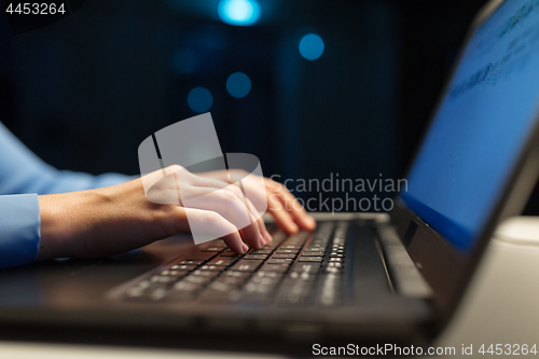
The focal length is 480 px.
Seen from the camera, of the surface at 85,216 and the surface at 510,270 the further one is the surface at 85,216.
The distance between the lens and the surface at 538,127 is 19.3 centimetres.
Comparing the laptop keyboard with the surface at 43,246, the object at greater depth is the surface at 43,246.
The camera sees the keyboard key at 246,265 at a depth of 26.9 centimetres.
